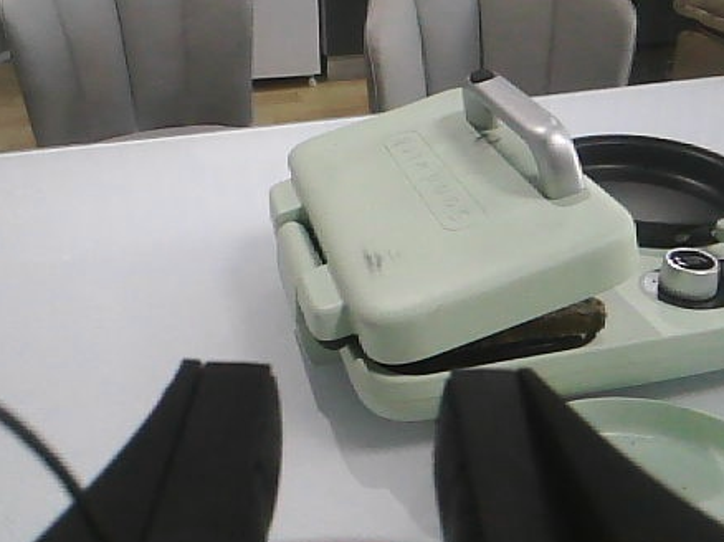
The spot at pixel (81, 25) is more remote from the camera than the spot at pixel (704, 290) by 43.6 inches.
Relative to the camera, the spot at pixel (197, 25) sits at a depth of 65.9 inches.
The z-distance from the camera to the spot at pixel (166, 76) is 67.9 inches.
